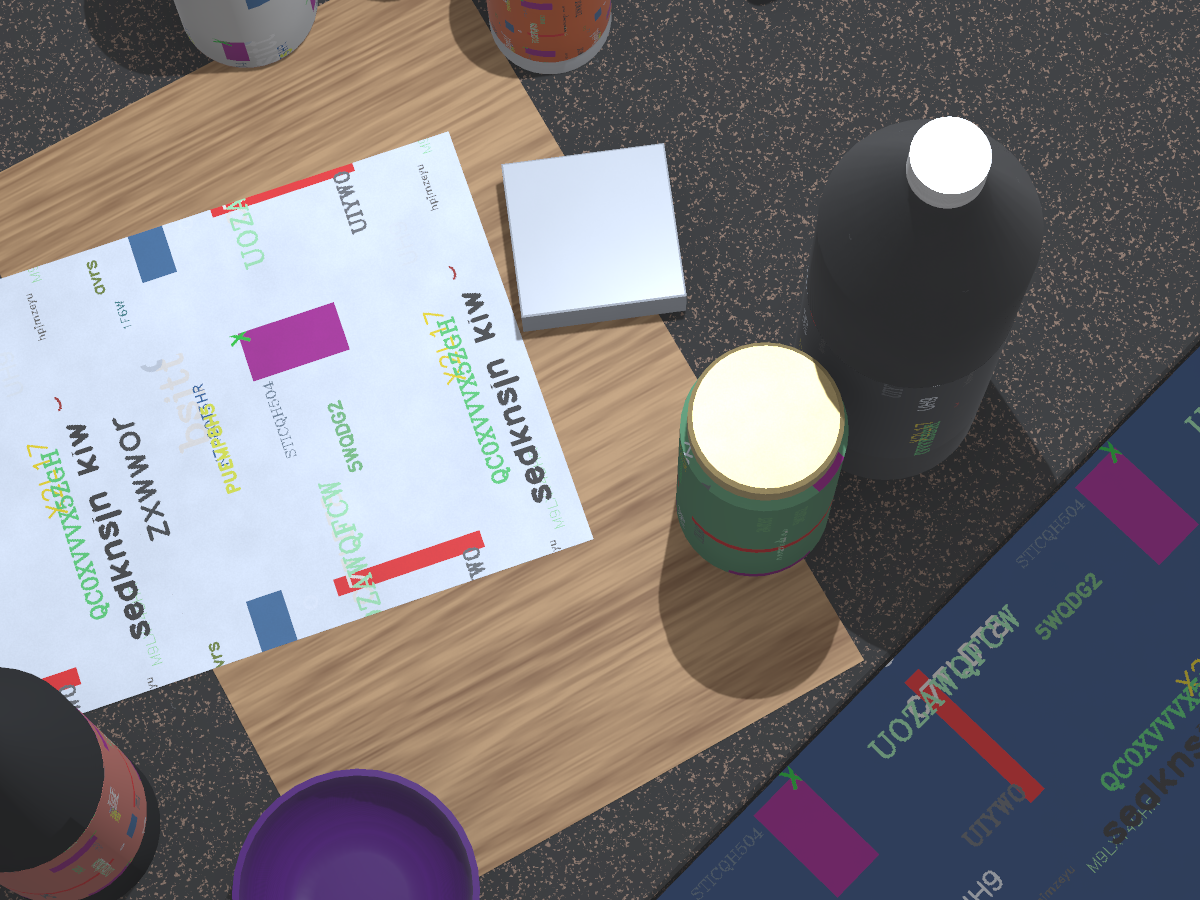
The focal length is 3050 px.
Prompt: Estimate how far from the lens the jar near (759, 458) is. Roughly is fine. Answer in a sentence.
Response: That's 4 feet.

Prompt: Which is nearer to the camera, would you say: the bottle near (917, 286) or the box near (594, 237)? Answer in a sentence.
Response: That's the bottle.

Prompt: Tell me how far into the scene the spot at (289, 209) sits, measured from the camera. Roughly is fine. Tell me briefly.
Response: 5 feet from the camera.

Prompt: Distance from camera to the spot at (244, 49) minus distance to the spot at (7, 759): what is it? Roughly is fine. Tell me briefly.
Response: Roughly 1 foot farther from the camera.

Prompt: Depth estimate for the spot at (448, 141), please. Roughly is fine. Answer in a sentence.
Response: It's 5 feet away.

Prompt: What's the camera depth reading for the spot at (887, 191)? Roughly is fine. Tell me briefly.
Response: Around 4 feet.

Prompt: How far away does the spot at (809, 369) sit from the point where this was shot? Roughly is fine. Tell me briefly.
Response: Looks like 4 feet.

